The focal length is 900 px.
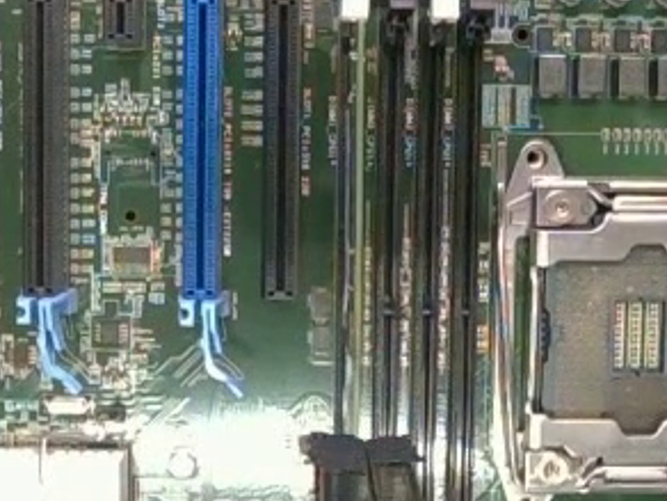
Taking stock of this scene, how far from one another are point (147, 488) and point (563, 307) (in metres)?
0.122

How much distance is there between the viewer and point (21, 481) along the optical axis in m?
0.238

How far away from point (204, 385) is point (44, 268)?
0.171 ft

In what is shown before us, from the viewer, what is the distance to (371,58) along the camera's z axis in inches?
9.18

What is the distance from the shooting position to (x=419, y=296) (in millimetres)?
241

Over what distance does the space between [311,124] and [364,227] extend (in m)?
0.031

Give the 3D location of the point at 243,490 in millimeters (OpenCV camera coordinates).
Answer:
(-24, 65, 248)

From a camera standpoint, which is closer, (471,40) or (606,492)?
(471,40)

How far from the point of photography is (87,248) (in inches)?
9.43

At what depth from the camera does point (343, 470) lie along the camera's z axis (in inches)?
5.53

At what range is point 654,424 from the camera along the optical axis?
245 mm

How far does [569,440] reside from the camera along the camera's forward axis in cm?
24.3

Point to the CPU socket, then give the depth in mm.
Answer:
(645,325), 243 mm

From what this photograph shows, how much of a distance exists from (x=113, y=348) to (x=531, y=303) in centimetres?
11.2

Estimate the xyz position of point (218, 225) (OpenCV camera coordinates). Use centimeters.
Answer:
(-3.0, -0.7, 23.6)

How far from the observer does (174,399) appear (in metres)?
0.245
